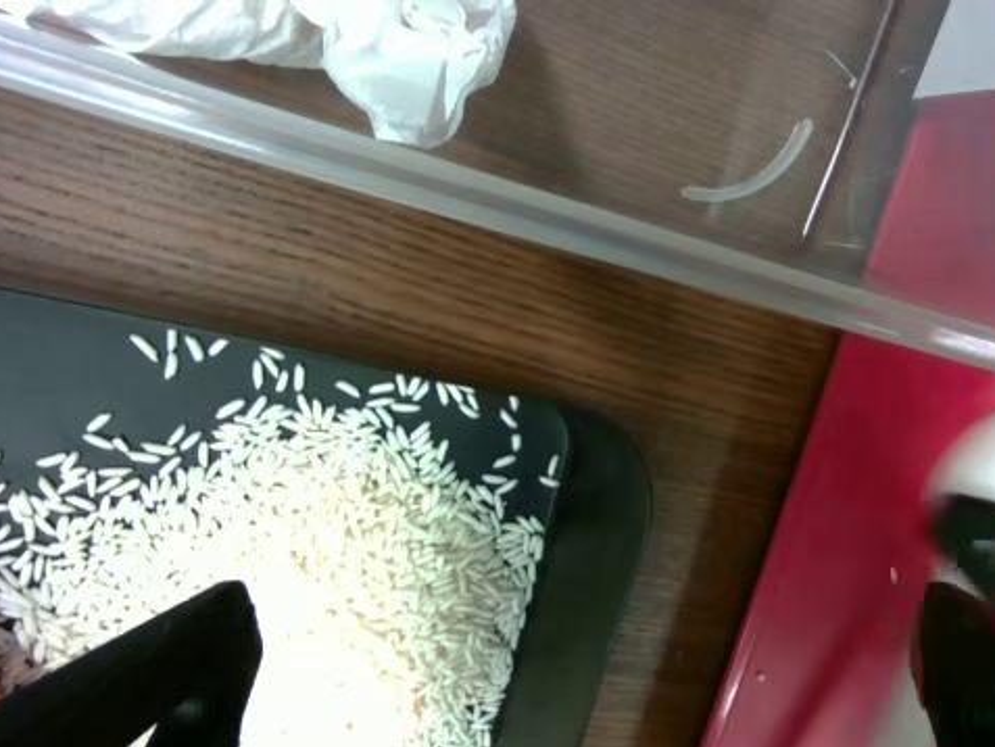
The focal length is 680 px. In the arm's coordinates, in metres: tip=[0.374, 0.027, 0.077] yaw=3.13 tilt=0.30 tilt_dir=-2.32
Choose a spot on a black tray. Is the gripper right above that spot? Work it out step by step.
Black tray: pixel (36, 366)
Where the gripper would land: (520, 431)
Offset right in the image ≈ -0.106 m
Offset up in the image ≈ 0.022 m
Image right, in the arm's axes = (cos(yaw), sin(yaw)) = (cos(3.13), sin(3.13)) = (-1.000, 0.012)
Image up, in the arm's axes = (-sin(yaw), cos(yaw)) = (-0.012, -1.000)
Move = offset right × image right + offset up × image up = -0.106 × (-1.000, 0.012) + 0.022 × (-0.012, -1.000) = (0.106, -0.023) m
New position = tip + move = (0.374, 0.027) + (0.106, -0.023) = (0.480, 0.004) m
Distance to move = √(0.106² + (-0.023)²) = 0.108 m
Lined up (within 0.02 m)? 0.108 ≥ 0.02, so no
